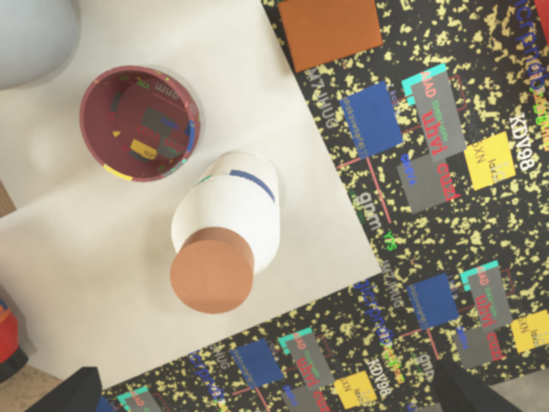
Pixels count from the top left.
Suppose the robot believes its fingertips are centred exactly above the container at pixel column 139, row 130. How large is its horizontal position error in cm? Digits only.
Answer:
9.5
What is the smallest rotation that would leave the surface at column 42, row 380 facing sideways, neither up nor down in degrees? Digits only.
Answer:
0
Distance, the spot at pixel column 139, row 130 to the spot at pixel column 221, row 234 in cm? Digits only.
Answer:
14.6
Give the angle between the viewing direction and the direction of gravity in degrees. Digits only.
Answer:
18
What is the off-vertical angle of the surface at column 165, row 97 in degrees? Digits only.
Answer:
90
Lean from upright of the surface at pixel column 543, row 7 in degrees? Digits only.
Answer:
0
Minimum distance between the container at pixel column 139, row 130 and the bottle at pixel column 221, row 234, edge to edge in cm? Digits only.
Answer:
1.3
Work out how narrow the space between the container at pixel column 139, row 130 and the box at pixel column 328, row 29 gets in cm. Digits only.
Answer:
6.5
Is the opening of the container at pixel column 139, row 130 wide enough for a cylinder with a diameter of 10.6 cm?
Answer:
no
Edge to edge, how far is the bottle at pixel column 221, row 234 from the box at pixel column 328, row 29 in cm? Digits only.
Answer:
5.7
